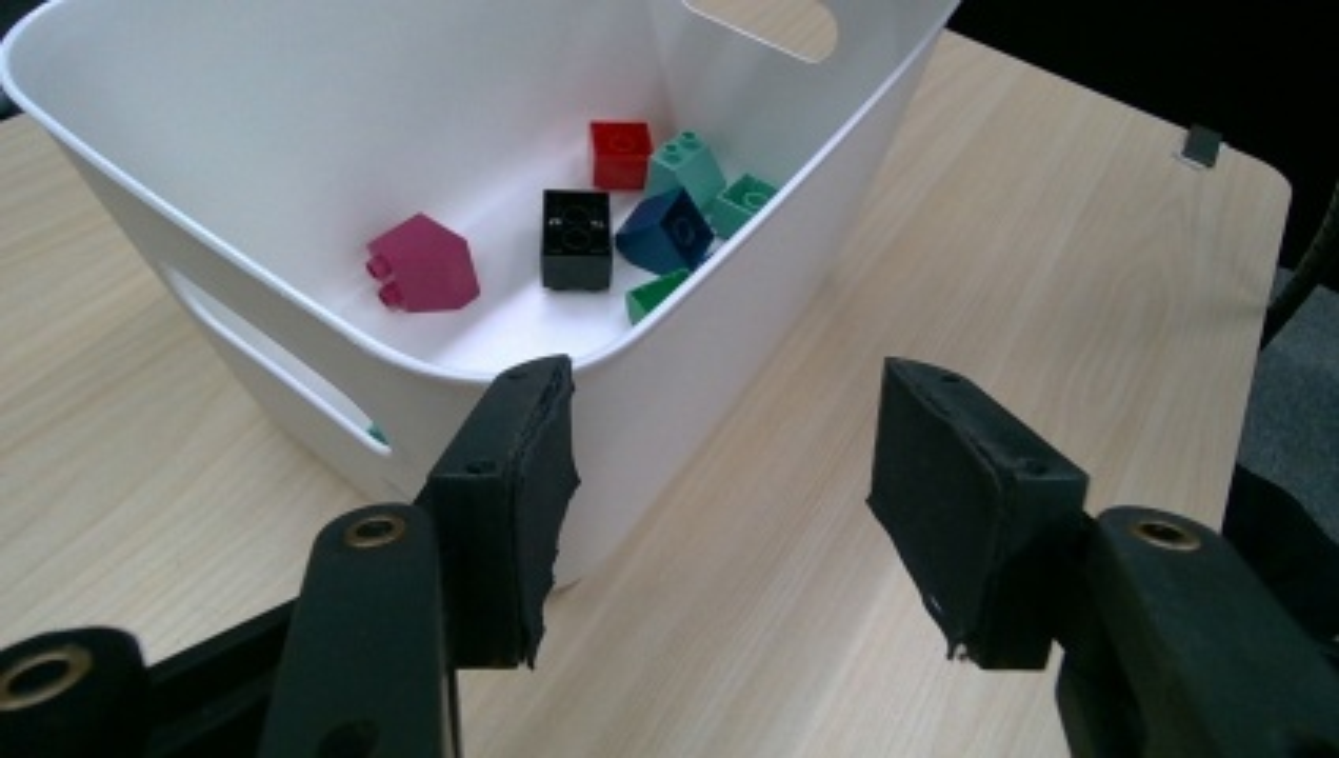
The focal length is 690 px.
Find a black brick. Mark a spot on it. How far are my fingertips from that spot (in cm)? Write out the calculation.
Where the fingertips would meet: at (727, 424), depth ≈ 11.4 cm
Black brick: at (576, 238), depth ≈ 31.7 cm
Forward = object depth − fingertip depth = 31.7 − 11.4 = 20.3 cm
Right of the fingertips ≈ -5.3 cm
Down from the fingertips ≈ -7.3 cm
Distance = √(forward² + right² + down²) = √(20.3² + (-5.3)² + (-7.3)²) = 22.2 cm
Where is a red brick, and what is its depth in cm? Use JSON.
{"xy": [620, 153], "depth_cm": 35.4}
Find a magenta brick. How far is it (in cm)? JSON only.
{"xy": [424, 266], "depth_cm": 28.9}
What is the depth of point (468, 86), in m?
0.308
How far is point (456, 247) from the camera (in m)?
0.290
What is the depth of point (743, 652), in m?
0.242
